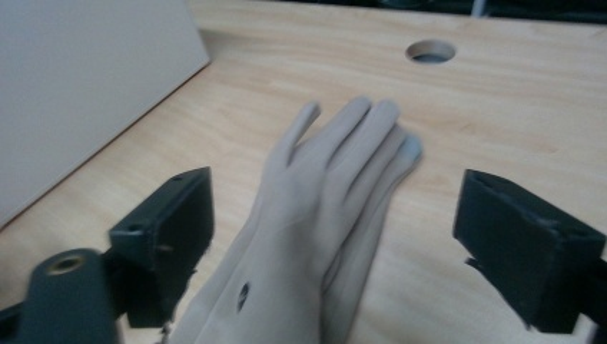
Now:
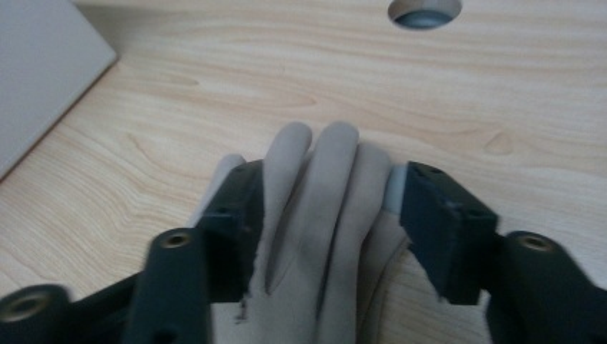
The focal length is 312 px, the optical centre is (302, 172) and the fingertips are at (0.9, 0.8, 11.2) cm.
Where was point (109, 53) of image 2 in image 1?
[206, 58]
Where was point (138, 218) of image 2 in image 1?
[228, 155]
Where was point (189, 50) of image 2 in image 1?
[264, 62]
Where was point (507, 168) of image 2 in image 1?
[470, 142]
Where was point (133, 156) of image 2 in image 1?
[223, 121]
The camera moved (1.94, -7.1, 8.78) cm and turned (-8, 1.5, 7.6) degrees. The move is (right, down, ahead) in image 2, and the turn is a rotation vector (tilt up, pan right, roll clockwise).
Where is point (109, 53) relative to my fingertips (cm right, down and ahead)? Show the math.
Same point in image 1: (206, 58)
Lens distortion: small
With the camera's turn undone = (206, 58) rotated by (8, -1.5, -7.6) degrees = (172, 20)
Parallax in x = 172 − 109 = 63 px
Pixels from centre = 172 − 302 = -130 px
Depth = (focal length × move right − pixels from centre × move ahead) ÷ parallax = (312 × 1.94 − (-130) × 8.78) ÷ 63 = (605.28 − (-1141.4)) ÷ 63 = 1746.68 ÷ 63 = 27.7 cm
Right of the camera ≈ -17.4 cm
Down from the camera ≈ -10.7 cm
Offset = (right, down, depth) − fingertips = (-17.4, -10.7, 27.7) − (0.9, 0.8, 11.2) = (-18.3, -11.5, 16.5) cm
Between the fingers? no
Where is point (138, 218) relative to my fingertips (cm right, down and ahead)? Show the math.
Same point in image 1: (228, 155)
Lens distortion: small
With the camera's turn undone = (228, 155) rotated by (8, -1.5, -7.6) degrees = (214, 121)
Parallax in y = 121 − 218 = -97 px
Pixels from centre = 121 − 172 = -51 px
Depth = (focal length × move down − pixels from centre × move ahead) ÷ parallax = (312 × (-7.1) − (-51) × 8.78) ÷ (-97) = (-2215.2 − (-447.78)) ÷ (-97) = -1767.42 ÷ (-97) = 18.2 cm
Right of the camera = (x − centre x) × depth ÷ focal length = (138 − 302) × 18.2 ÷ 312 = -9.6 cm
Down from the camera = (y − centre y) × depth ÷ focal length = (218 − 172) × 18.2 ÷ 312 = 2.7 cm
Offset = (right, down, depth) − fingertips = (-9.6, 2.7, 18.2) − (0.9, 0.8, 11.2) = (-10.5, 1.9, 7.0) cm
Between the fingers? no
